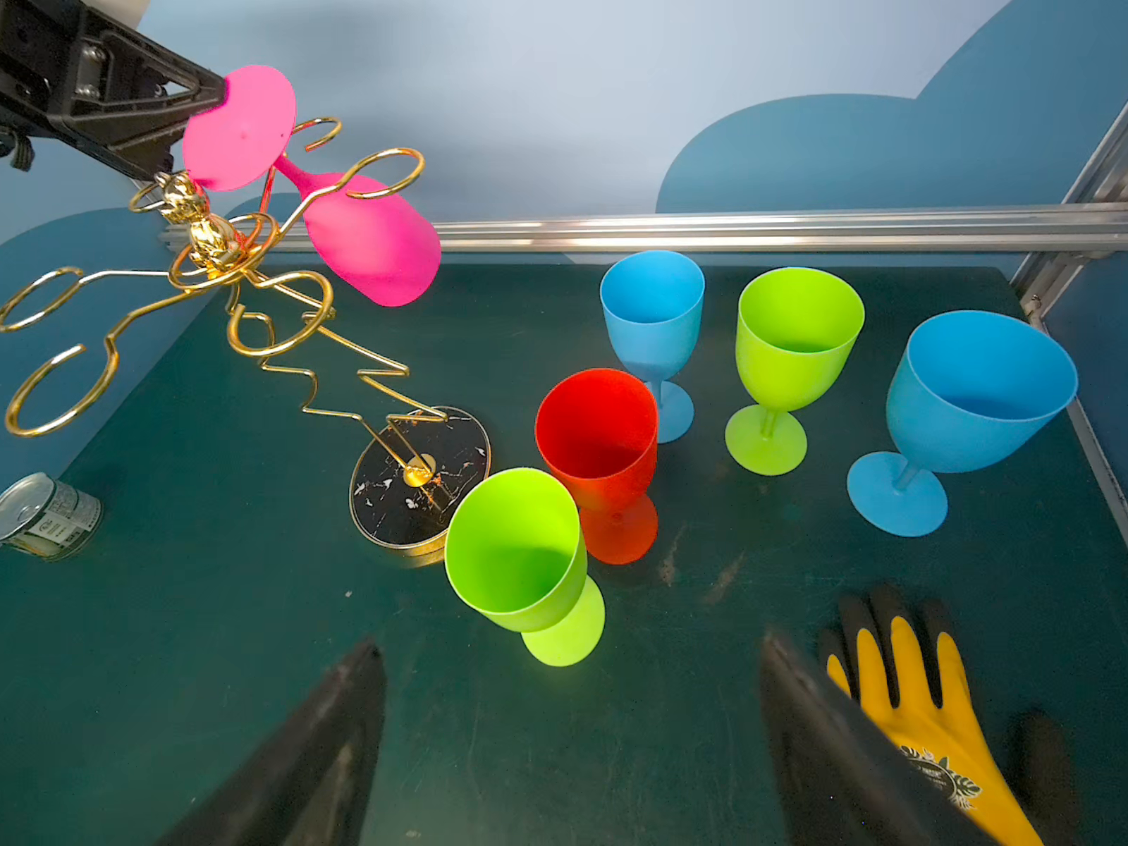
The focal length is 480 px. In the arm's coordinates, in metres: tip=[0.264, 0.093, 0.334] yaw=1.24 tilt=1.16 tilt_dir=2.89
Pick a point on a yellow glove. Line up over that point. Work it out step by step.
Yellow glove: pixel (940, 738)
Spot straight below the gripper: (640, 762)
Gap right in the image ~ 0.184 m
Gap up in the image ~ 0.006 m
Image right, in the arm's axes = (cos(yaw), sin(yaw)) = (cos(1.24), sin(1.24)) = (0.325, 0.946)
Image up, in the arm's axes = (-sin(yaw), cos(yaw)) = (-0.946, 0.325)
Move = gap right * image right + gap up * image up = 0.184 * (0.325, 0.946) + 0.006 * (-0.946, 0.325) = (0.054, 0.176) m
Goal = tip + move = (0.264, 0.093) + (0.054, 0.176) = (0.318, 0.269) m
Distance to move = sqrt(0.054**2 + 0.176**2) = 0.184 m
Already lined up (within 0.02 m)? 0.184 >= 0.02, so no
